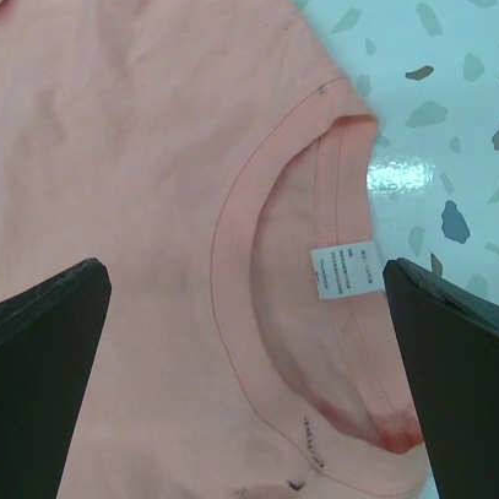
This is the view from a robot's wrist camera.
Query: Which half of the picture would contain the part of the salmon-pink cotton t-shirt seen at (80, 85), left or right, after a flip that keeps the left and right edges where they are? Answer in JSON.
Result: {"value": "left"}
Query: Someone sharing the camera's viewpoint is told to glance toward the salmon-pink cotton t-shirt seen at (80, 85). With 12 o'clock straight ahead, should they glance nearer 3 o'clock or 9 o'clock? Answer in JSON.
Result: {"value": "9 o'clock"}
